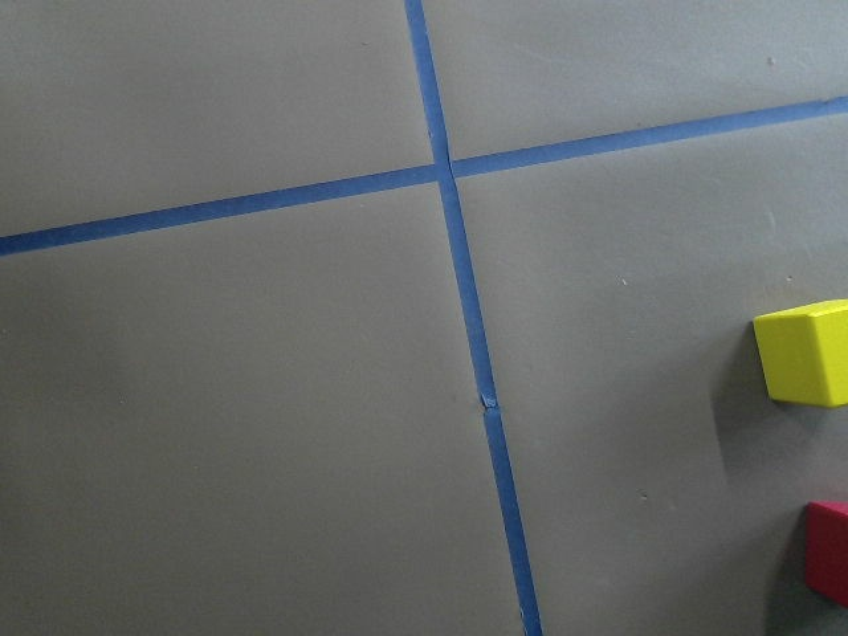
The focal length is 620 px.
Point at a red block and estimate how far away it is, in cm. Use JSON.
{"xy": [826, 516], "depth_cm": 34.6}
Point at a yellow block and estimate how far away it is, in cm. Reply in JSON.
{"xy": [802, 341], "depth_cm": 32.1}
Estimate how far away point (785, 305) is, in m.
0.36
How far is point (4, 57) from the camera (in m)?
0.33
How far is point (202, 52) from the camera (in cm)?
33.9
